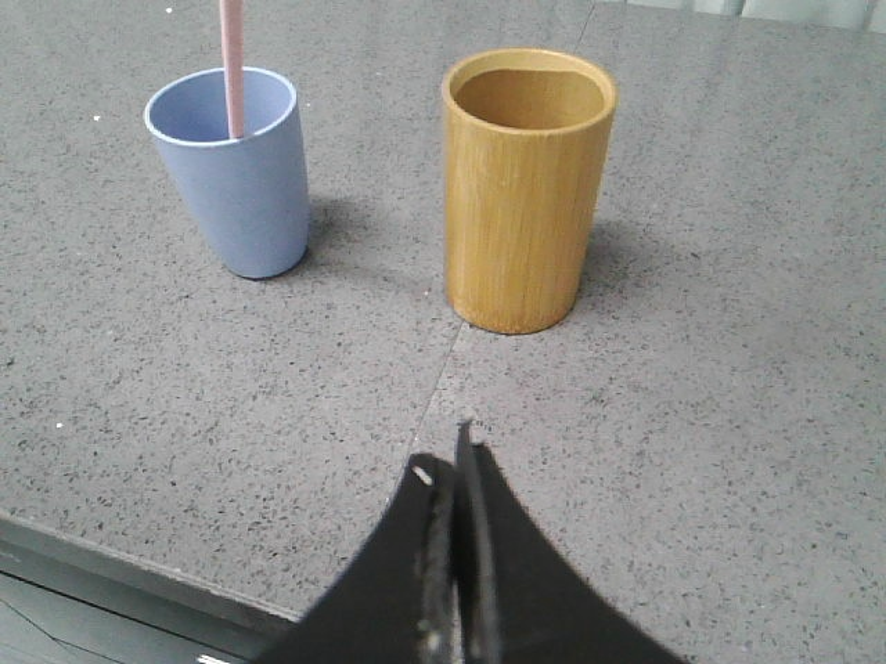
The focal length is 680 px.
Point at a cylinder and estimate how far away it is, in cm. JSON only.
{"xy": [528, 188], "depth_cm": 31.5}
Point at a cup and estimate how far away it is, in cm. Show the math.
Position in the image: (236, 173)
Opposite edges: (203, 70), (294, 263)
Apparent size = √((294 - 203)² + (263 - 70)²) = 213 px
Physical size ≈ 11.9 cm
Depth = focal length · physical size / apparent size = 680 · 11.9 / 213 = 38.0 cm
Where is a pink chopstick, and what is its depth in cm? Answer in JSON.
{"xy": [231, 62], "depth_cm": 29.5}
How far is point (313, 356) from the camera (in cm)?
38.2
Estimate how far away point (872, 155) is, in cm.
50.1
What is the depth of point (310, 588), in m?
0.29
